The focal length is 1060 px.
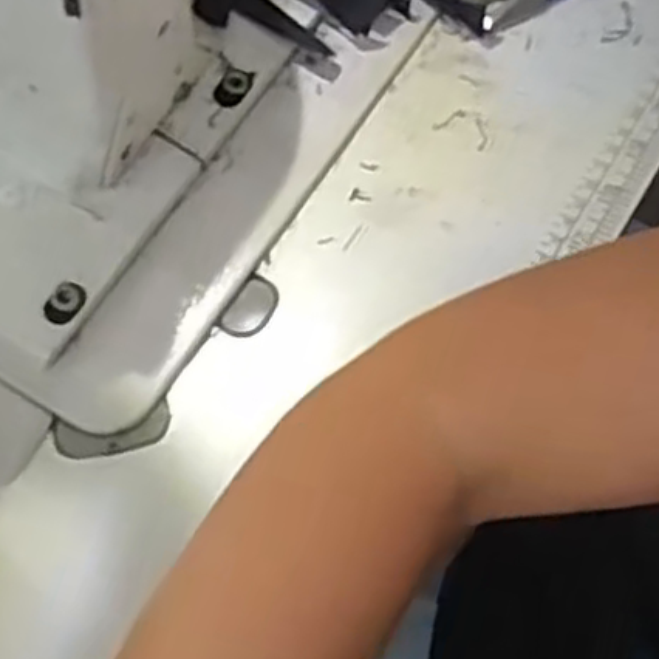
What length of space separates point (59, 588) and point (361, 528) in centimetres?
13.3

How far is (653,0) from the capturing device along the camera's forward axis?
464 millimetres

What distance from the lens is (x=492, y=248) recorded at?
42.0cm

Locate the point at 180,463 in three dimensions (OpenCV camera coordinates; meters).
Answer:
(-0.055, 0.049, 0.390)

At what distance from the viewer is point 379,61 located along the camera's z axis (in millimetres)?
453

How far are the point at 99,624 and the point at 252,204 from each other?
0.171 metres

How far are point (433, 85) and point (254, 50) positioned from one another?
0.076 m

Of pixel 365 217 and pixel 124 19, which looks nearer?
pixel 124 19

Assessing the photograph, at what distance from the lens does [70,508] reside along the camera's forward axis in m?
0.386

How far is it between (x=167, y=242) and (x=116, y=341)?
0.144ft

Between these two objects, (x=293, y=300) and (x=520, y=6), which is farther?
(x=520, y=6)

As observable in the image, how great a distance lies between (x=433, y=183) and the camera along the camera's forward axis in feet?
1.424

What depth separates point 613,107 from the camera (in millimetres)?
446

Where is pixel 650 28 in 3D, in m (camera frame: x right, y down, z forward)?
(0.139, -0.130, 0.458)

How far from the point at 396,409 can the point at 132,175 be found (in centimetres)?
17.1

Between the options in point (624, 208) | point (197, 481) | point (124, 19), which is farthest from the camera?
point (624, 208)

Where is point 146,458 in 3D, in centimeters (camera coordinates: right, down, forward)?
(-6.7, 4.8, 39.0)

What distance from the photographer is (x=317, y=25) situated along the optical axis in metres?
0.446

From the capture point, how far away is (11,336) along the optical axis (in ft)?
1.303

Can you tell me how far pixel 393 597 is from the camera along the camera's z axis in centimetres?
30.1

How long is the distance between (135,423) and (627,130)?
0.766ft

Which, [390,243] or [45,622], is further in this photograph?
[390,243]

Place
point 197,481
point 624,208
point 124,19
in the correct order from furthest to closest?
point 624,208, point 197,481, point 124,19
